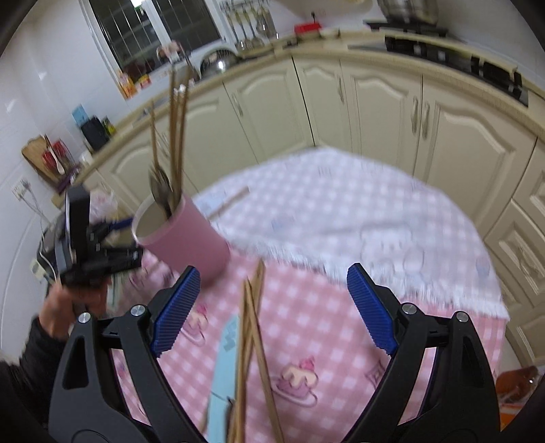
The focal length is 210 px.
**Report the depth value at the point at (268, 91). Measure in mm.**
1070 mm

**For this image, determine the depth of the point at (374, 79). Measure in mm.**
617 mm

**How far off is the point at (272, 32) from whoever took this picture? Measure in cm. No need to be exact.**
124 cm

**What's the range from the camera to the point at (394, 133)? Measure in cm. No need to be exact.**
70 cm

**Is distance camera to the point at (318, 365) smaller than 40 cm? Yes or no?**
yes

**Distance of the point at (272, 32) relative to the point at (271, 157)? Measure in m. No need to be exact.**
1.09 m

